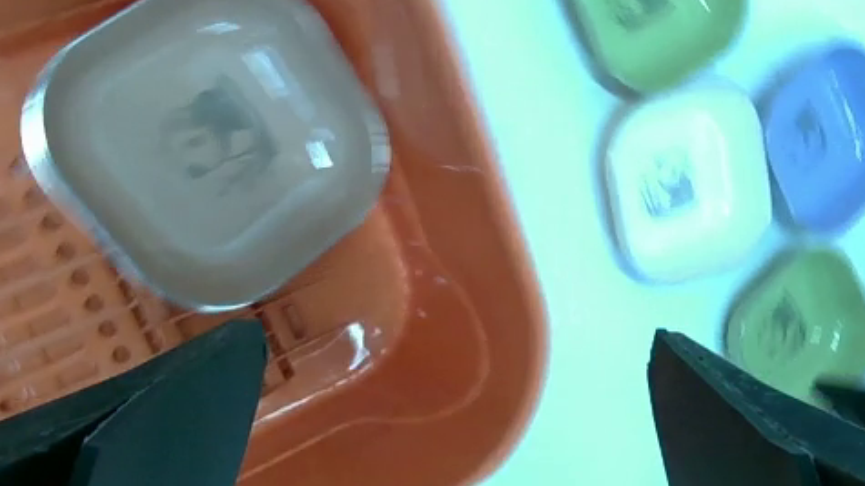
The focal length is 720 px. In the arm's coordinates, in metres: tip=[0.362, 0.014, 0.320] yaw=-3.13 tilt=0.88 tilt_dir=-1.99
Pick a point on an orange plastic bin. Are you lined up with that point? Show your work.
Orange plastic bin: pixel (405, 339)
Where the gripper would land, going straight down: (254, 244)
Offset right in the picture ≈ 0.095 m
Offset up in the picture ≈ -0.064 m
Picture right, in the arm's axes = (cos(yaw), sin(yaw)) = (cos(-3.13), sin(-3.13)) = (-1.000, -0.012)
Picture up, in the arm's axes = (-sin(yaw), cos(yaw)) = (0.012, -1.000)
Move = offset right × picture right + offset up × picture up = 0.095 × (-1.000, -0.012) + (-0.064) × (0.012, -1.000) = (-0.096, 0.063) m
New position = tip + move = (0.362, 0.014) + (-0.096, 0.063) = (0.266, 0.077) m
Distance to move = √((-0.096)² + 0.063²) = 0.115 m
Lined up (within 0.02 m)? 0.115 ≥ 0.02, so no
